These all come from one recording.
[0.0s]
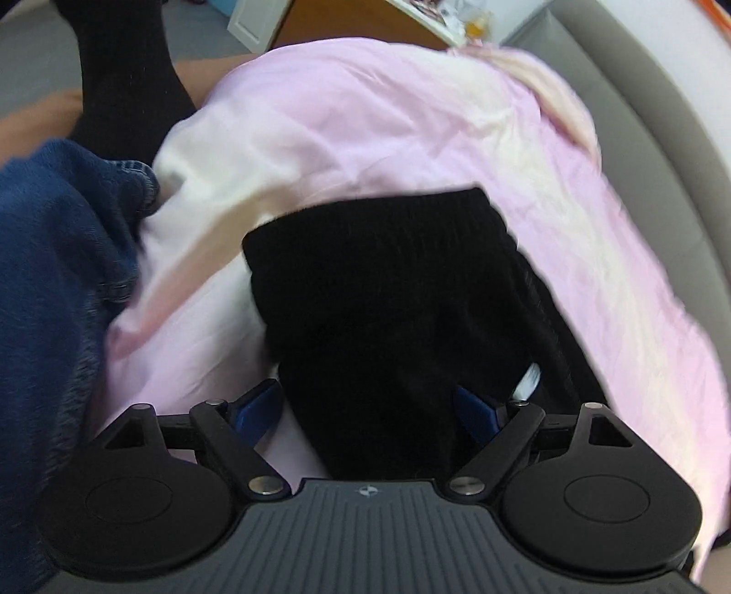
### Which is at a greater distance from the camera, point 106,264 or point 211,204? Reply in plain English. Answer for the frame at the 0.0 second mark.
Point 211,204 is deeper.

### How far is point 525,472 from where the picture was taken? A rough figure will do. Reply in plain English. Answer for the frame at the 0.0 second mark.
The depth is 6 centimeters.

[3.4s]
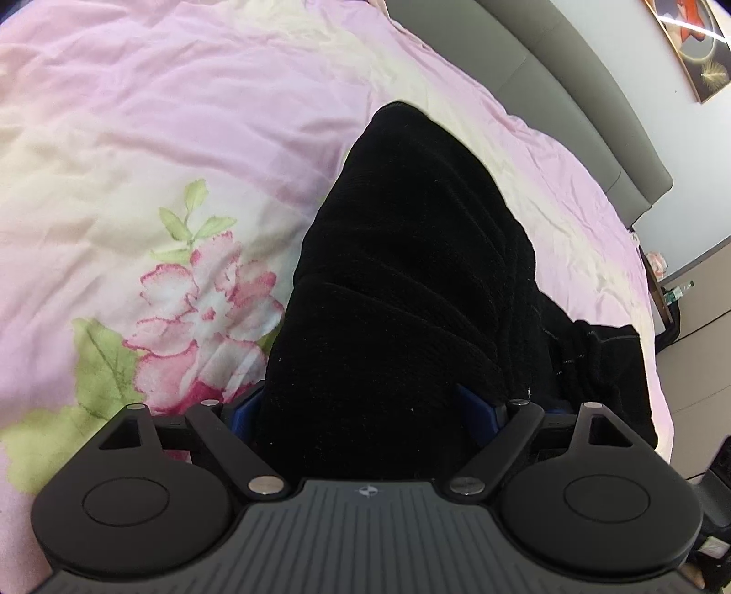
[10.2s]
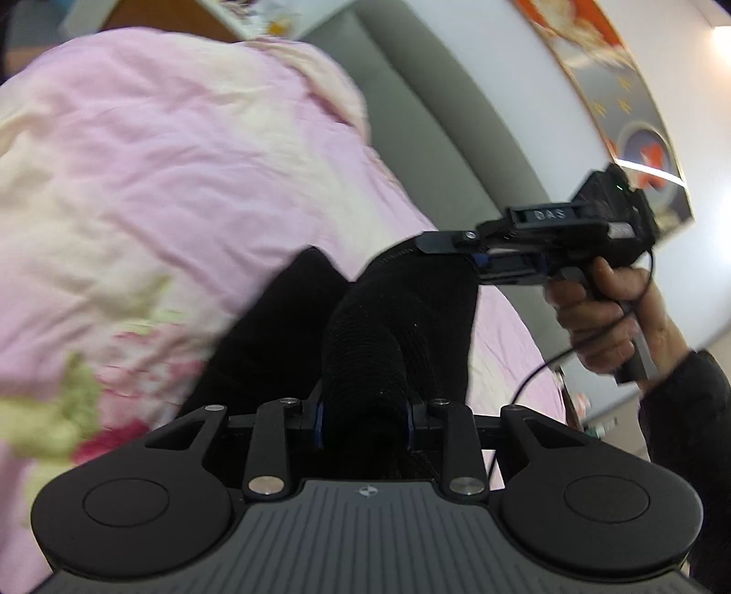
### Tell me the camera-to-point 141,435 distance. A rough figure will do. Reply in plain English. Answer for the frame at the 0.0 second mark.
8 centimeters, roughly.

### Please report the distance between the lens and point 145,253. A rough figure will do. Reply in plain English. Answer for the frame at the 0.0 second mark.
That's 13 centimeters.

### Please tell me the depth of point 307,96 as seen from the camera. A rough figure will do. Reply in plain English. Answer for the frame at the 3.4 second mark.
Depth: 27 centimeters.

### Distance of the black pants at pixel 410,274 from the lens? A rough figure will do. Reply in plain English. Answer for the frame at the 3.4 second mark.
I'd estimate 16 centimeters.

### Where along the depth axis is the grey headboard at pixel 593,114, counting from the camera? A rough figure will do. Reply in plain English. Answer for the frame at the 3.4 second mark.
Maybe 92 centimeters.

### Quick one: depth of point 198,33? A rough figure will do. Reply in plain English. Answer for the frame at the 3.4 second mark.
I'd estimate 22 centimeters.

